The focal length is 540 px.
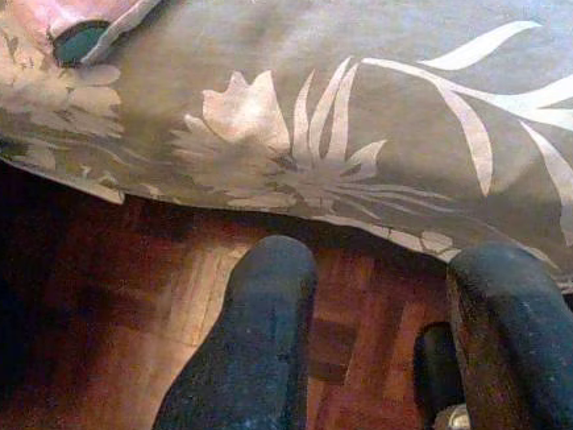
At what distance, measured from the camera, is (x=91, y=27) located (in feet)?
0.883

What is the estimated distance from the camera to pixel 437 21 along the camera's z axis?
0.250 m

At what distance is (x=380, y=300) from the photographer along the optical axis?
643 mm

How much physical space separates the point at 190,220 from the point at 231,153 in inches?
16.29

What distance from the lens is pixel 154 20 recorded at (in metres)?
0.278

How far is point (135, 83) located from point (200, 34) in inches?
1.81

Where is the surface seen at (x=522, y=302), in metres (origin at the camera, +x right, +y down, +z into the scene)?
(0.033, 0.012, 0.070)

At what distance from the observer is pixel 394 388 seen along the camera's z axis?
623 millimetres

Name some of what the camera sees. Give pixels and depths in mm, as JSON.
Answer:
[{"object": "wood floor", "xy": [88, 369], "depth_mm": 706}]

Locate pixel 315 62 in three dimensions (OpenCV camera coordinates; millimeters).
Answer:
(15, -75, 265)

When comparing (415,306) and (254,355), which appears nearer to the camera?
(254,355)

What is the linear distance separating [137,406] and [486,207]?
56.1 centimetres

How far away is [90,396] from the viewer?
2.293ft

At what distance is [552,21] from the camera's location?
24.0 centimetres

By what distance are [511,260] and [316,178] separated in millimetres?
229

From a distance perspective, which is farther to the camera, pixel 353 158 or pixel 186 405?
pixel 353 158

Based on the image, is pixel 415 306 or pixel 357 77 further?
pixel 415 306

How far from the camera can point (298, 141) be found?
0.922 ft
